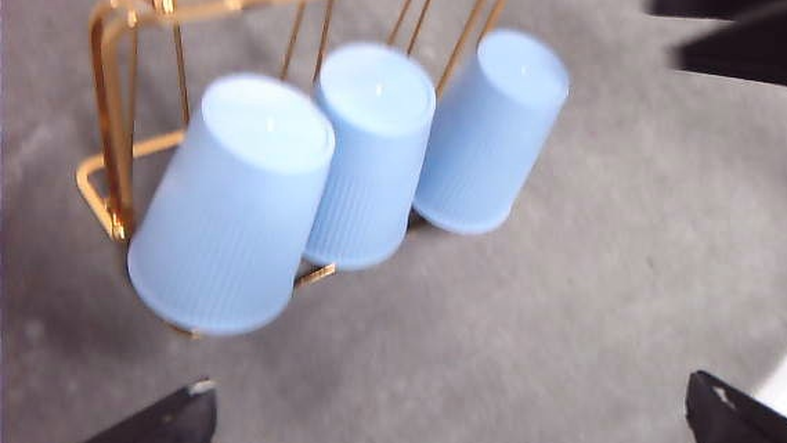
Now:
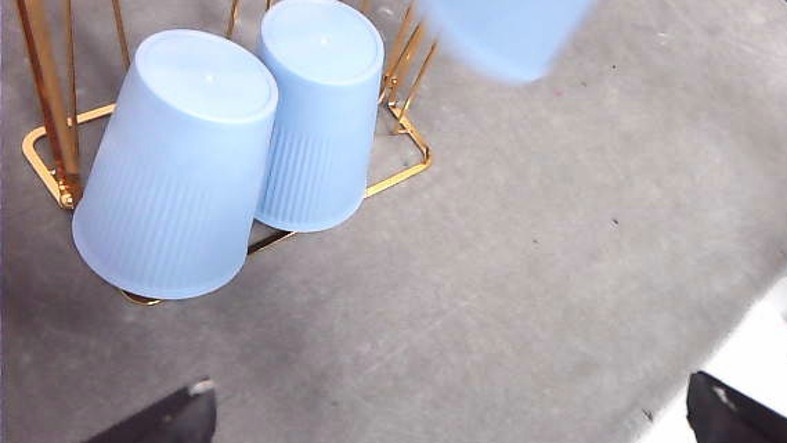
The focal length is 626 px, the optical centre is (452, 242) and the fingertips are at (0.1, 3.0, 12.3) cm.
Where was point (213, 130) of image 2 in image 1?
[271, 175]
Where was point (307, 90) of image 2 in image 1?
[361, 135]
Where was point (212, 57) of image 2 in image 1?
[273, 104]
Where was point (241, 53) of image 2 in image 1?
[299, 99]
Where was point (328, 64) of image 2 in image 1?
[383, 112]
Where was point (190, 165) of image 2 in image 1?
[245, 205]
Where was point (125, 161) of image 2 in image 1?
[183, 199]
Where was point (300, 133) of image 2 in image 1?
[349, 176]
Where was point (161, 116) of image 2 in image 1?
[223, 161]
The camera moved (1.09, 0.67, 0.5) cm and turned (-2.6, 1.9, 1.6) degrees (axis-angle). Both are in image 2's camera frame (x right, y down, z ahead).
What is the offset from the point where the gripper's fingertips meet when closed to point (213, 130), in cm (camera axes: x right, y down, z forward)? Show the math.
Match in image 1: (271, 175)
Lens distortion: small
Corrected for the turn = (271, 175) rotated by (2.6, -1.9, -1.6) degrees = (245, 151)
Shift in x = 245 - 213 = 32 px
Pixels from centre = 245 - 452 = -207 px
Depth = (focal length * move right - pixels from centre * move ahead) / shift = (626 * 1.09 - (-207) * 0.5) / 32 = (682.34 - (-103.5)) / 32 = 785.84 / 32 = 24.6 cm
Right of the camera = (x - centre x) * depth / focal length = (213 - 452) * 24.6 / 626 = -9.4 cm
Down from the camera = (y - centre y) * depth / focal length = (130 - 242) * 24.6 / 626 = -4.4 cm
From the fingertips = (right, down, depth) - fingertips = (-9.4, -4.4, 24.6) - (0.1, 3.0, 12.3) = (-9.5, -7.4, 12.3) cm
Is that point where the fingertips would close? no
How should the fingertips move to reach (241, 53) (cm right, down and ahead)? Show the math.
Match in image 1: (299, 99)
Lens distortion: small
Corrected for the turn = (299, 99) rotated by (2.6, -1.9, -1.6) degrees = (270, 72)
Shift in x = 270 - 241 = 29 px
Pixels from centre = 270 - 452 = -182 px
Depth = (focal length * move right - pixels from centre * move ahead) / shift = (626 * 1.09 - (-182) * 0.5) / 29 = (682.34 - (-91)) / 29 = 773.34 / 29 = 26.7 cm
Right of the camera = (x - centre x) * depth / focal length = (241 - 452) * 26.7 / 626 = -9.0 cm
Down from the camera = (y - centre y) * depth / focal length = (53 - 242) * 26.7 / 626 = -8.1 cm
From the fingertips = (right, down, depth) - fingertips = (-9.0, -8.1, 26.7) - (0.1, 3.0, 12.3) = (-9.1, -11.1, 14.4) cm
Is that point where the fingertips would close? no
